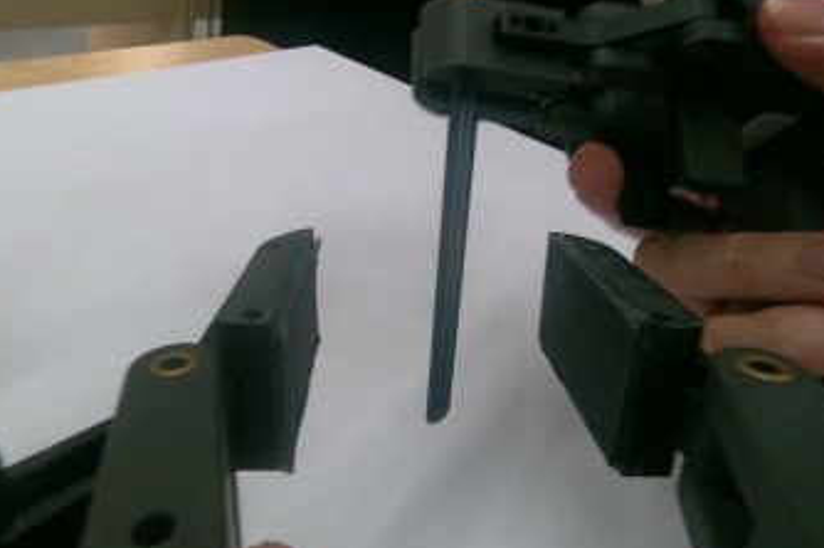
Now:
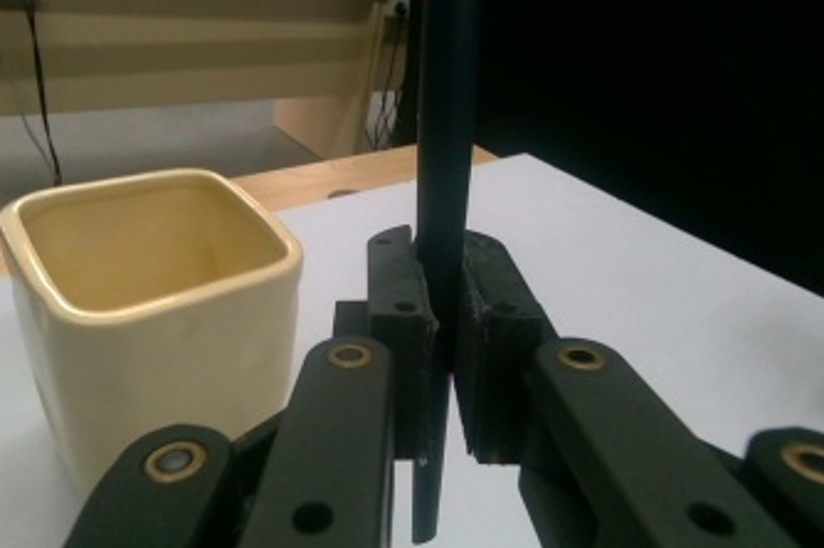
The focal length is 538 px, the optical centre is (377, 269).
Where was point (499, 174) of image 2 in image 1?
[285, 66]
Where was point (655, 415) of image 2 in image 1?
on the gripper
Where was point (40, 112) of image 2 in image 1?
out of view
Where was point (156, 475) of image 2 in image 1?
on the gripper
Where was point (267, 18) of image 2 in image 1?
out of view
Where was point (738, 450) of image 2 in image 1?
[492, 308]
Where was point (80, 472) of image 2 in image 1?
out of view
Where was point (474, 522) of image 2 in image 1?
hidden
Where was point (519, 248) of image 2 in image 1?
[285, 131]
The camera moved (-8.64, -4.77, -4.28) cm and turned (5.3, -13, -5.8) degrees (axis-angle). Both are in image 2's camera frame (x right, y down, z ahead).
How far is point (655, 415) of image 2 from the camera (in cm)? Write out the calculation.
In image 1: it moves with the camera, so can't triangulate
Depth by eye ≈ 6.2 cm
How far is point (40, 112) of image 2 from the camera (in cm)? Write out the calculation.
In image 1: out of view, so can't triangulate
Depth by eye ≈ 133.8 cm
